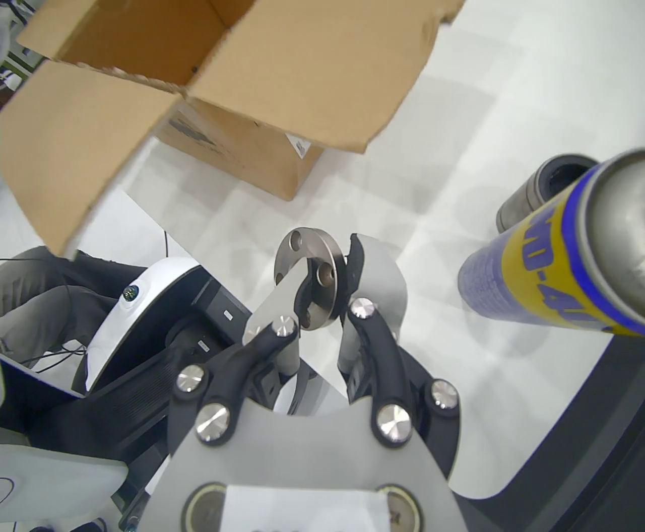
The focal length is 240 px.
the metal cylinder seen at [550, 186] depth (from camera) - 15.2 centimeters
distance the bench seen at [453, 101] to the flanged metal disc seen at [311, 243] - 25.1 centimeters
real distance the spot at [561, 129] to the spray can seen at [554, 252] - 22.9 centimeters
the flanged metal disc seen at [311, 243] distance from lens - 13.2 centimeters
